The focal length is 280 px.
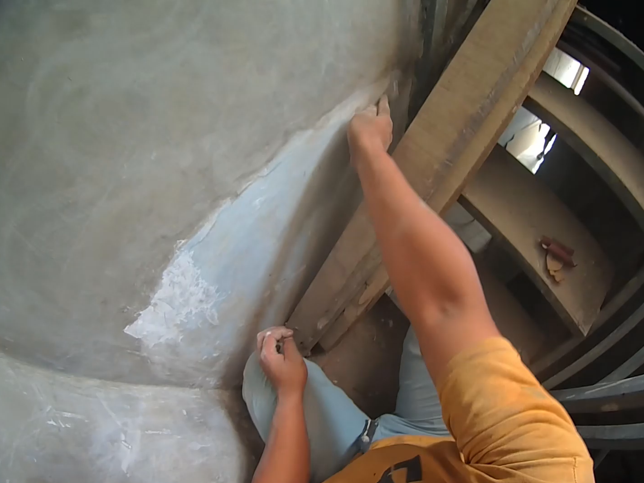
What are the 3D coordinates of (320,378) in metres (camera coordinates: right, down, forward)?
(-0.007, 0.293, 0.547)

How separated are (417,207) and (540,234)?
0.40 meters

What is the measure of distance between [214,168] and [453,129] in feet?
1.14

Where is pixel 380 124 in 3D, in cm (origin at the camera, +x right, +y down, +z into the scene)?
(9.0, -18.5, 40.7)

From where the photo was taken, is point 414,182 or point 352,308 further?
point 352,308

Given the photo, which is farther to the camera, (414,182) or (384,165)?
(414,182)

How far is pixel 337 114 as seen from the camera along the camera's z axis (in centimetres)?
40.5

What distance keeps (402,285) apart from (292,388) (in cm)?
26.9

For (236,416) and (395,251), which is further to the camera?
(236,416)

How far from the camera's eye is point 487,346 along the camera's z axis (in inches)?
8.12

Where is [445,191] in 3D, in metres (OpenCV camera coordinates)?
(0.213, -0.088, 0.446)

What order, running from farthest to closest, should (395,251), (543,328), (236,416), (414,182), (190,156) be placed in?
(236,416)
(543,328)
(414,182)
(395,251)
(190,156)

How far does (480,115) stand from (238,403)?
2.989 ft

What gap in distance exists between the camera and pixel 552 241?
457 millimetres

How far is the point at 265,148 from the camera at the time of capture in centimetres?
32.6

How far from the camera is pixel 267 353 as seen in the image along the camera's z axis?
1.492 feet

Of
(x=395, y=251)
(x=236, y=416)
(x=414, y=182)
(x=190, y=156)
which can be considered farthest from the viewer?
(x=236, y=416)

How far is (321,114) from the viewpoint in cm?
36.8

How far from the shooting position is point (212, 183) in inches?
11.35

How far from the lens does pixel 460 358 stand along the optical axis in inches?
8.35

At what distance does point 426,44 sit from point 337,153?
277mm

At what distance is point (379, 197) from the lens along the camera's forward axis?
0.36 meters

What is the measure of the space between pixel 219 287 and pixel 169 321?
9.9cm
